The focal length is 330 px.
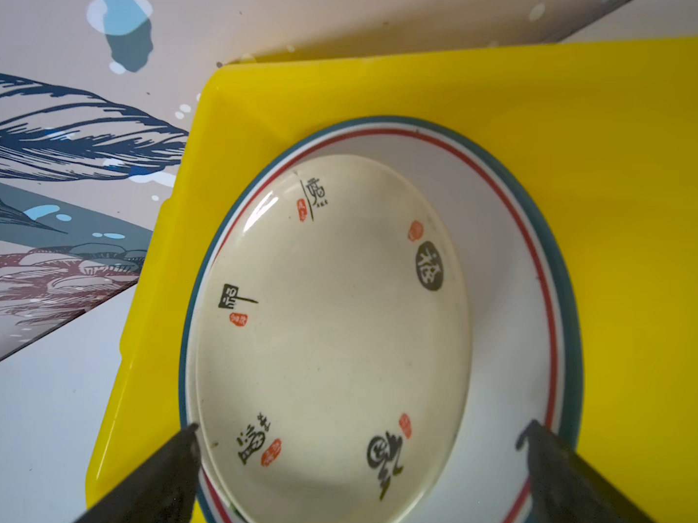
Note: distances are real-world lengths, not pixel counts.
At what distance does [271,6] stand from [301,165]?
80mm

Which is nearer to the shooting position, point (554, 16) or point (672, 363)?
point (672, 363)

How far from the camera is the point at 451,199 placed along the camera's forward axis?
12.6 centimetres

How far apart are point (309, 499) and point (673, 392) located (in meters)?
0.17

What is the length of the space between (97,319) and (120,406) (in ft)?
0.91

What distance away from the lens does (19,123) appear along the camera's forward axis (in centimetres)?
20.6

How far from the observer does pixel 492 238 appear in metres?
0.12

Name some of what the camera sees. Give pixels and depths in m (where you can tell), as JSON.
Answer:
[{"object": "cream plate", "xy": [333, 348], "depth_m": 0.148}, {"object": "yellow bin", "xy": [684, 169]}]

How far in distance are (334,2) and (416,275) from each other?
0.15m

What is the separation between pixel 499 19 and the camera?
0.20 m

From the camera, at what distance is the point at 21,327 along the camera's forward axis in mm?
470

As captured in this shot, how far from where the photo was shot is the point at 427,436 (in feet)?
0.38

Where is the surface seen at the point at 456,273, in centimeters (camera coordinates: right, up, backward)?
(3.8, -0.4, -11.3)

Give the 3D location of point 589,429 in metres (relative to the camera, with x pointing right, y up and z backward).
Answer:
(0.117, -0.076, -0.157)

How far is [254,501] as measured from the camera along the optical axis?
0.14m

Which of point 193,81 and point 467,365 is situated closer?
point 467,365

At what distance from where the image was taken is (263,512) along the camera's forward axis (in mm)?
139

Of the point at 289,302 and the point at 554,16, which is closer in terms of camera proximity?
the point at 289,302
